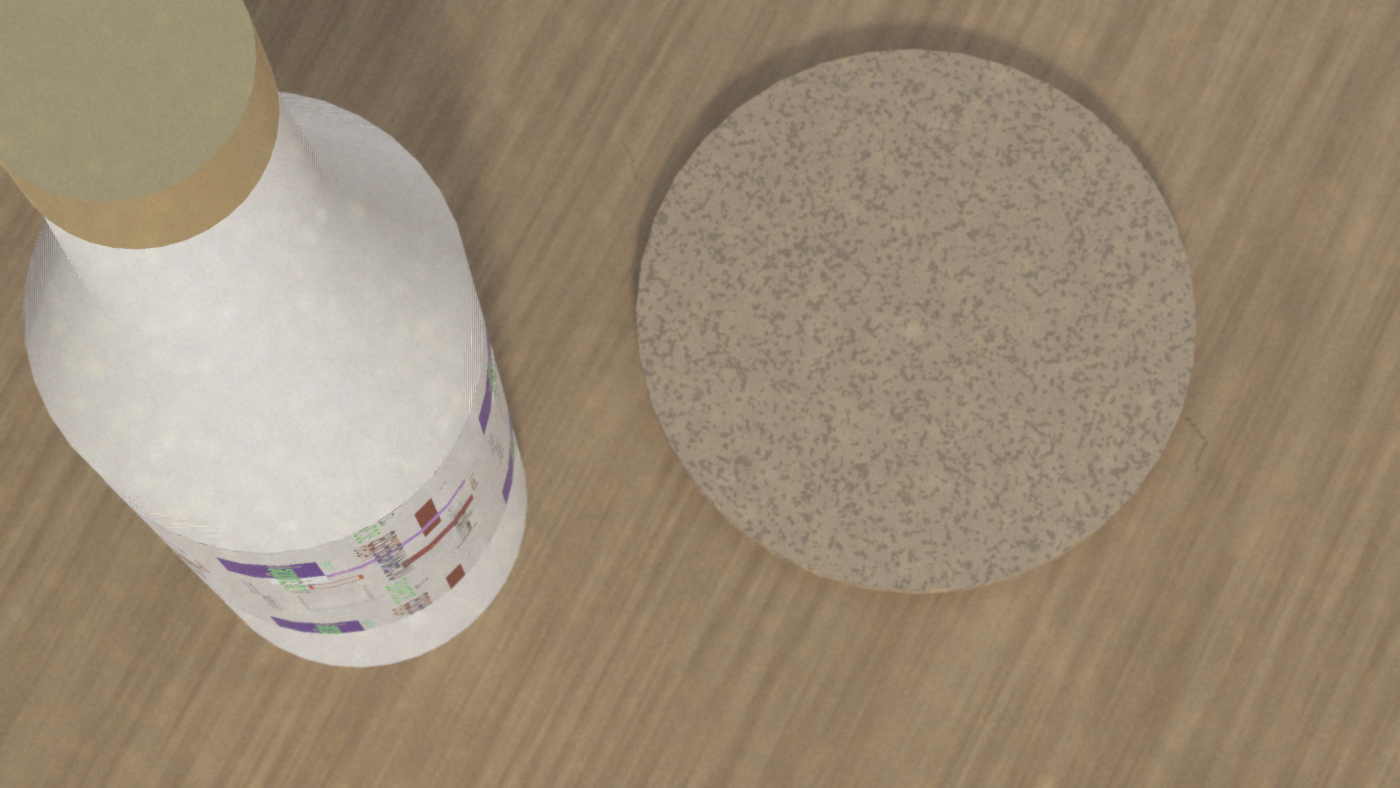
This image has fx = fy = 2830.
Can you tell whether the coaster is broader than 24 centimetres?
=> no
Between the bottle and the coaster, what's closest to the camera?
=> the bottle
